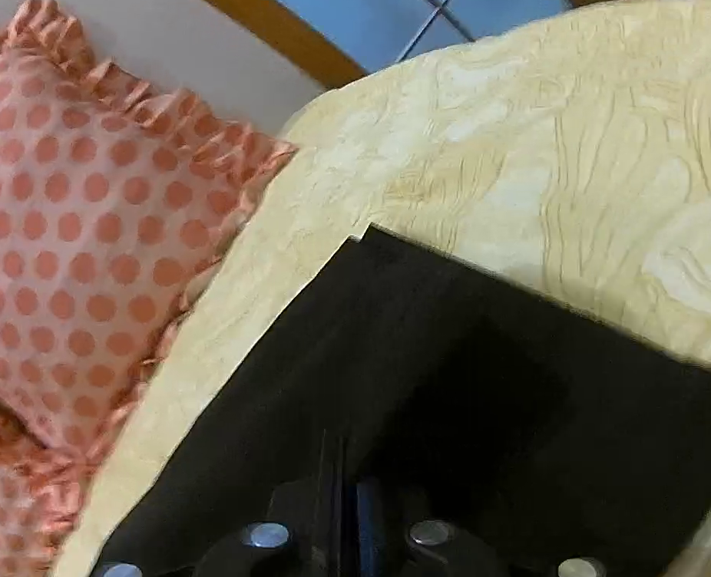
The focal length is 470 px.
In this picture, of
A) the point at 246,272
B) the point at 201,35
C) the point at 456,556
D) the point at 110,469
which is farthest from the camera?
the point at 201,35

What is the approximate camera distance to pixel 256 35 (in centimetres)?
60.6

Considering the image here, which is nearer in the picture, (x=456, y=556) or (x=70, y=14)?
(x=456, y=556)

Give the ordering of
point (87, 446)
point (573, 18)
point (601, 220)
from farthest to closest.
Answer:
point (87, 446) > point (573, 18) > point (601, 220)

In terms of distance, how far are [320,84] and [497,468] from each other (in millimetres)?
666

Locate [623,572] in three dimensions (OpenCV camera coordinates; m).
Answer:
(0.056, 0.057, 0.073)

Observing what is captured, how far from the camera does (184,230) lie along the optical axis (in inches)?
17.05

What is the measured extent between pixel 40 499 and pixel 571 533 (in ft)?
2.002

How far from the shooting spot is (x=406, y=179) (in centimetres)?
23.7

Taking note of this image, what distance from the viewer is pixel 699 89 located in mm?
116

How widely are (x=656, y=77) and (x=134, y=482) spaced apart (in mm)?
413

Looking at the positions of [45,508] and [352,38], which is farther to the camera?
[352,38]

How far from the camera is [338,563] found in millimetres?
71

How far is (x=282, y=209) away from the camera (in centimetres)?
36.5

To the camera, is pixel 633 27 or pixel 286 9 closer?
pixel 633 27

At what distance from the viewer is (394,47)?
1065mm

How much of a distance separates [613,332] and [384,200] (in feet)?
0.524

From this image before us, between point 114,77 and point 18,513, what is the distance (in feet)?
1.838

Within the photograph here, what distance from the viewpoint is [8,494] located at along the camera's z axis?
44.1 cm

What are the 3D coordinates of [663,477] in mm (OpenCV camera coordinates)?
(64, 38, 76)

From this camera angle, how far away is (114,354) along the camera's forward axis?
0.428 m

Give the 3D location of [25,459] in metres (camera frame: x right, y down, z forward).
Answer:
(-0.430, 0.216, 0.476)

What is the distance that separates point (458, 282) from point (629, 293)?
0.193 feet
